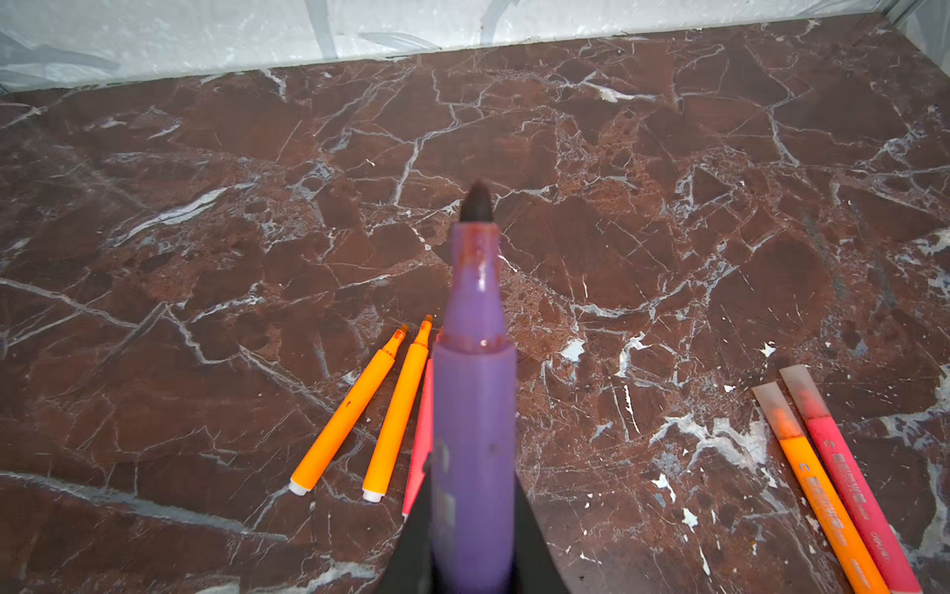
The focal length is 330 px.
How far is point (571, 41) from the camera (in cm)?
42.6
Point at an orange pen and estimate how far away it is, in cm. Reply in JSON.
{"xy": [314, 463], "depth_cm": 21.7}
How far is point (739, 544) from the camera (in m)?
0.216
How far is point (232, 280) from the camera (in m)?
0.283
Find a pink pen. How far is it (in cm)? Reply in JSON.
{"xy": [849, 481], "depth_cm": 22.2}
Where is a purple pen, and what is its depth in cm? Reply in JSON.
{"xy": [480, 502], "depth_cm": 5.6}
